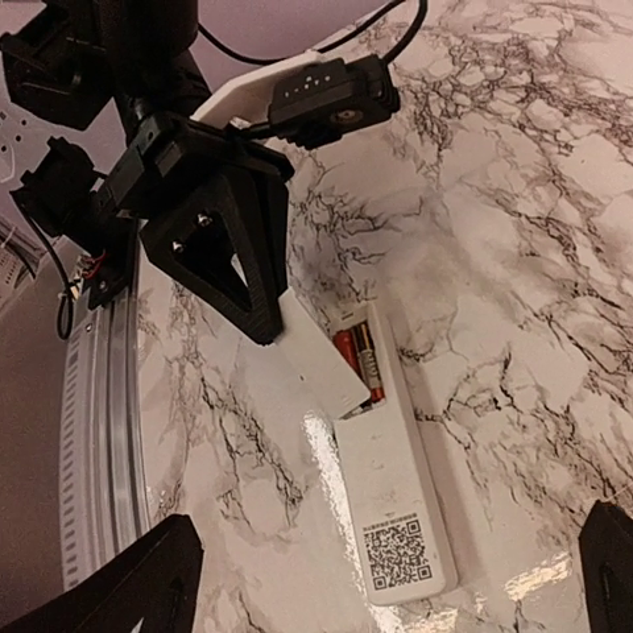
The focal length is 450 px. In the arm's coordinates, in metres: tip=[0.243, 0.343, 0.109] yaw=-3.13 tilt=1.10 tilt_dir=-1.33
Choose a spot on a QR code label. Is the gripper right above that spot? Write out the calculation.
QR code label: pixel (394, 546)
Where the gripper would land: (486, 555)
Gap right in the image: about -0.034 m
Gap up in the image: about 0.005 m
Image right, in the arm's axes = (cos(yaw), sin(yaw)) = (cos(-3.13), sin(-3.13)) = (-1.000, -0.012)
Image up, in the arm's axes = (-sin(yaw), cos(yaw)) = (0.012, -1.000)
Move = gap right * image right + gap up * image up = -0.034 * (-1.000, -0.012) + 0.005 * (0.012, -1.000) = (0.034, -0.005) m
New position = tip + move = (0.243, 0.343) + (0.034, -0.005) = (0.277, 0.338) m
Length of the move = sqrt(0.034^2 + (-0.005)^2) = 0.034 m
Lined up (within 0.02 m)? 0.034 >= 0.02, so no
